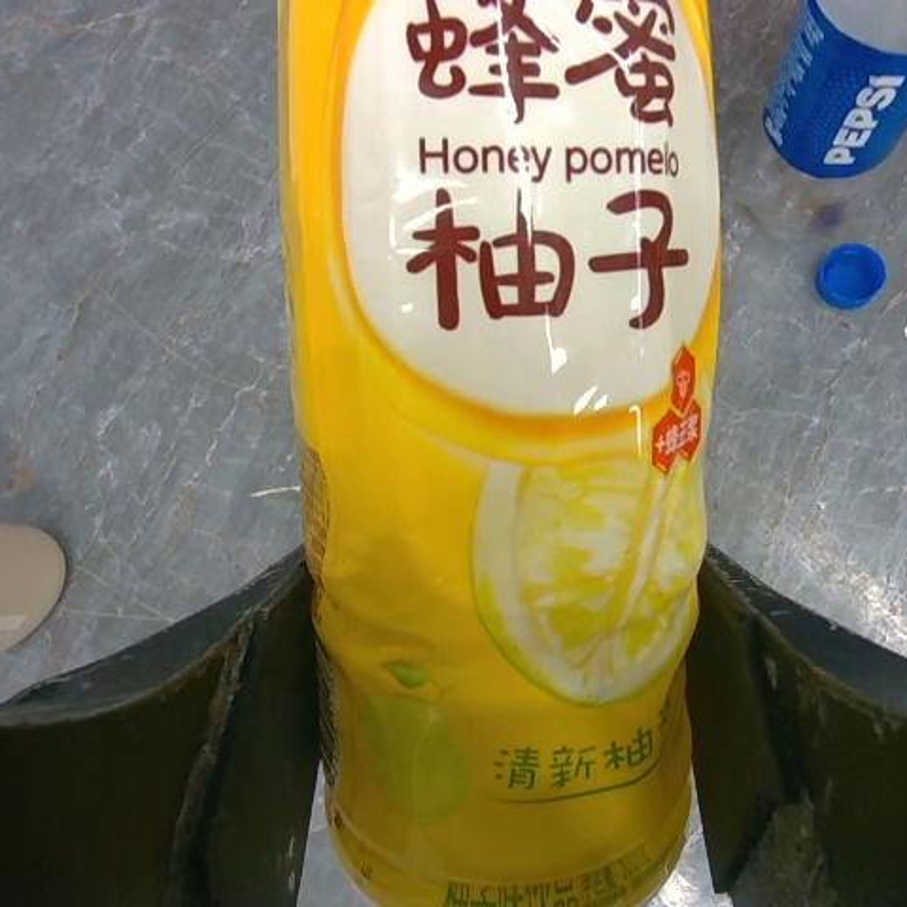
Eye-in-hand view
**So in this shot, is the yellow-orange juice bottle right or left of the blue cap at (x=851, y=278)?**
Left.

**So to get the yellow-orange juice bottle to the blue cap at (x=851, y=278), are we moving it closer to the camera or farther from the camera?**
Farther.

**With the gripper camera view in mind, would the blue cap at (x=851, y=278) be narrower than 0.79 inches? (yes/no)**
No.

